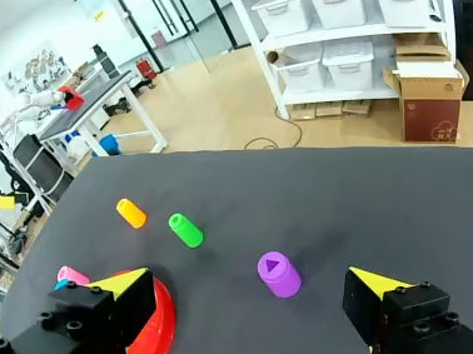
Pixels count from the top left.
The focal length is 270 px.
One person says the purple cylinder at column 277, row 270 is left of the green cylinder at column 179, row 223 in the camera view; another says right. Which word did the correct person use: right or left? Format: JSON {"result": "right"}
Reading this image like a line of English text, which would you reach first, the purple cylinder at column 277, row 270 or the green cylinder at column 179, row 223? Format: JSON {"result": "the green cylinder"}
